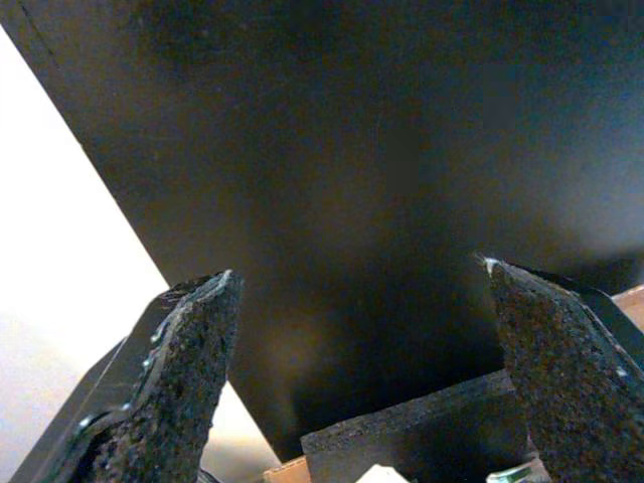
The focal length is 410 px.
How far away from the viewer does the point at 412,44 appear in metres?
0.192

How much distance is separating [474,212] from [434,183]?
0.154 ft

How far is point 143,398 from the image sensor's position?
62 mm

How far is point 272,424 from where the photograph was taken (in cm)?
37.4

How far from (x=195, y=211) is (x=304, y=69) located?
0.091 m

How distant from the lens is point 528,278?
0.302 ft

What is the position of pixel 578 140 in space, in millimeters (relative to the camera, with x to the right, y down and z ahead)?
(162, -64, 263)

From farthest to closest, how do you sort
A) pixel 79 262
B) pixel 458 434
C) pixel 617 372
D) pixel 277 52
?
pixel 458 434
pixel 79 262
pixel 277 52
pixel 617 372

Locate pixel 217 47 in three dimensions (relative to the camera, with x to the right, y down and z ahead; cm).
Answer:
(-4.5, -8.1, 17.1)

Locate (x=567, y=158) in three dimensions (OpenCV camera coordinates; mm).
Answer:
(160, -54, 271)

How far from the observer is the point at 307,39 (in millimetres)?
178

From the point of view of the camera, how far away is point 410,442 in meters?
0.398

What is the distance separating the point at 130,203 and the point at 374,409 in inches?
12.39

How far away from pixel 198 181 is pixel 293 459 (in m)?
0.335

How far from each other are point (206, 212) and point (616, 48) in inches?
9.51

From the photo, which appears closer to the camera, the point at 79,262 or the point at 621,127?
the point at 621,127

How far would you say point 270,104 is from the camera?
0.631 feet

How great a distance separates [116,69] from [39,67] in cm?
2.7

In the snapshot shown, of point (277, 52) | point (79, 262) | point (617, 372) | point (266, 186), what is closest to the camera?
point (617, 372)

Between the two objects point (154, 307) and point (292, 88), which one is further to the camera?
point (292, 88)

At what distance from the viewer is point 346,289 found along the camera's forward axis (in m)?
0.291

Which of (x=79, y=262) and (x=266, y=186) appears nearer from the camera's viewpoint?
(x=266, y=186)

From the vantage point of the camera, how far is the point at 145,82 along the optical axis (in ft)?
0.561
